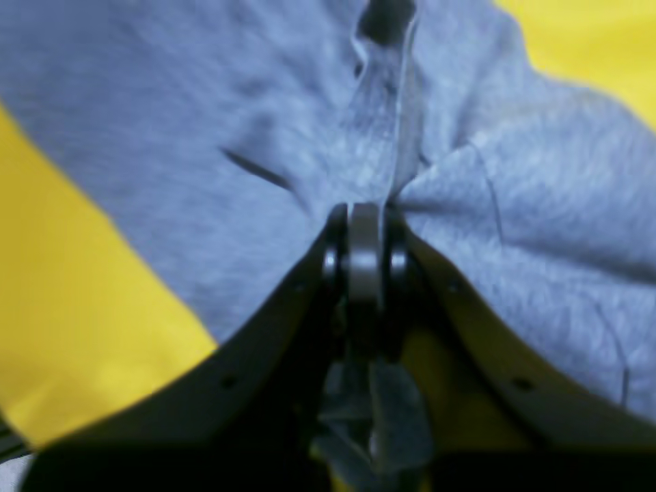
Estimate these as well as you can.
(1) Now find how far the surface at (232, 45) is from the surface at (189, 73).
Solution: 23 mm.
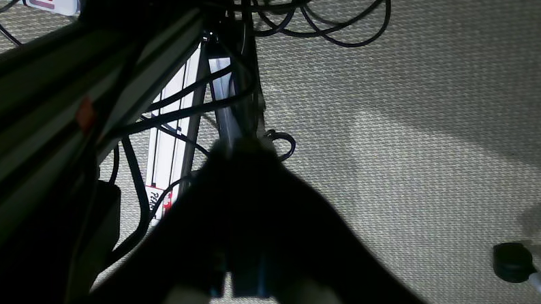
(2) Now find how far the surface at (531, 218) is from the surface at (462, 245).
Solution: 115 mm.
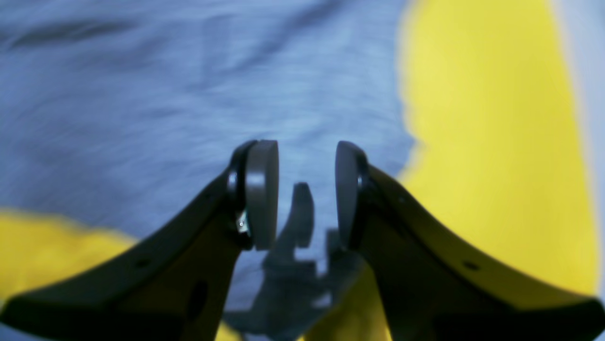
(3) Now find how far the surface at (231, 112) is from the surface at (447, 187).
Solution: 199 mm.
